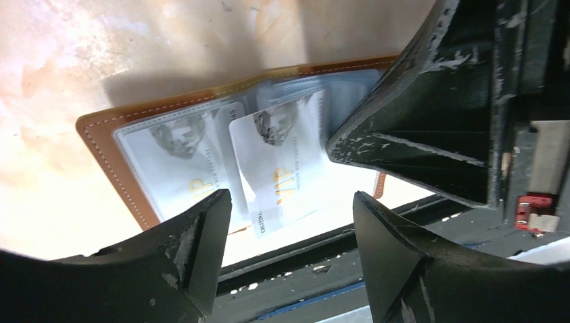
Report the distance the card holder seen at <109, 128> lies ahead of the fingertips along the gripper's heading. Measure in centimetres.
Around 2.4 centimetres
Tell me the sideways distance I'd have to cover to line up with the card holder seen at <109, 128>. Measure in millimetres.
90 millimetres to the left
